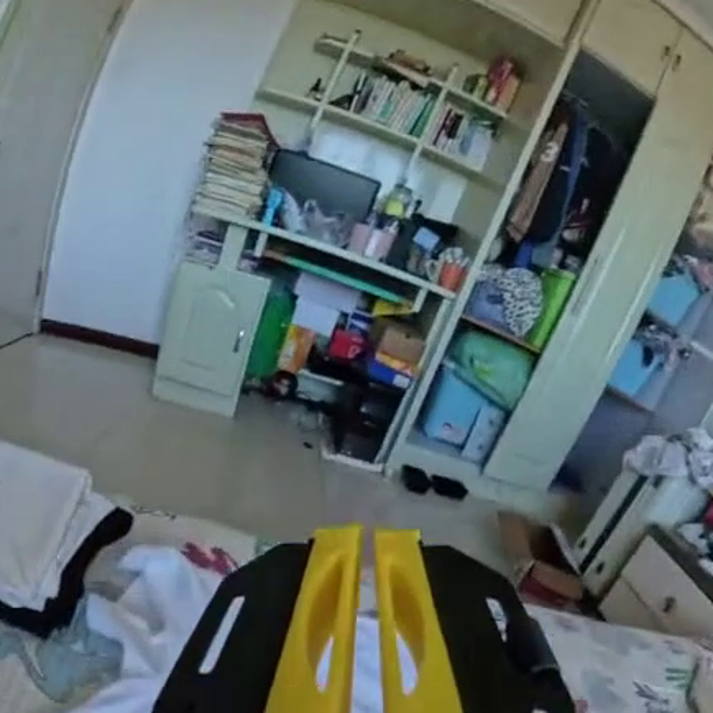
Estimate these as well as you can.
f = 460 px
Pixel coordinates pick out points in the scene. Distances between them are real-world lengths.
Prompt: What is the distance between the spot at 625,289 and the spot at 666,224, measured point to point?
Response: 45.9 cm or so.

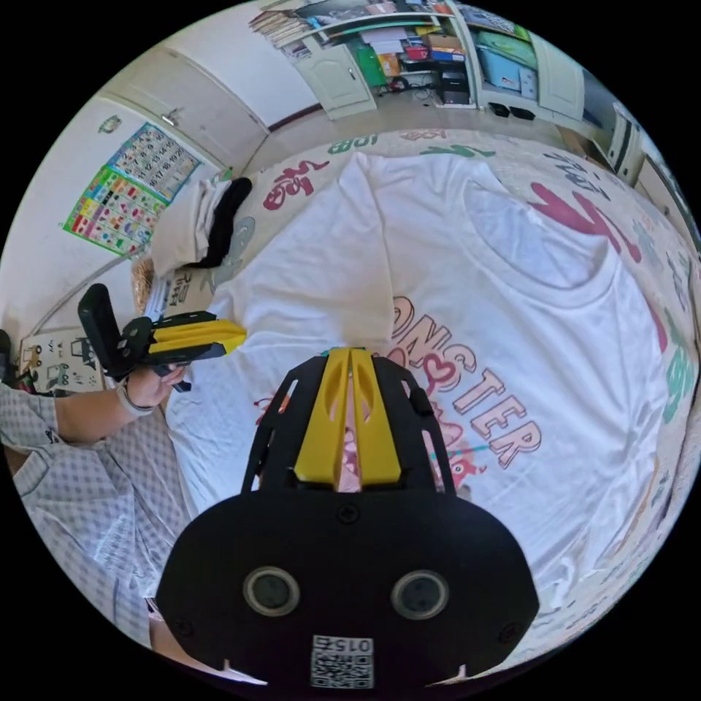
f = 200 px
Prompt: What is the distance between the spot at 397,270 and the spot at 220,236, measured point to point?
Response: 40.3 cm or so.

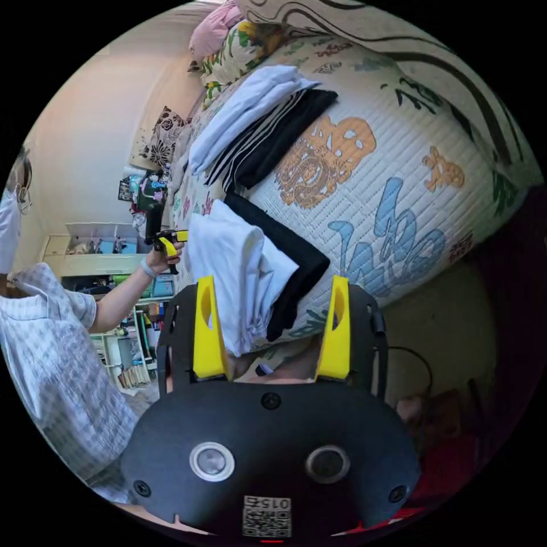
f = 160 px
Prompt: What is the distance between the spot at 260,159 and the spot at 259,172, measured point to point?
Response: 2.9 cm or so.

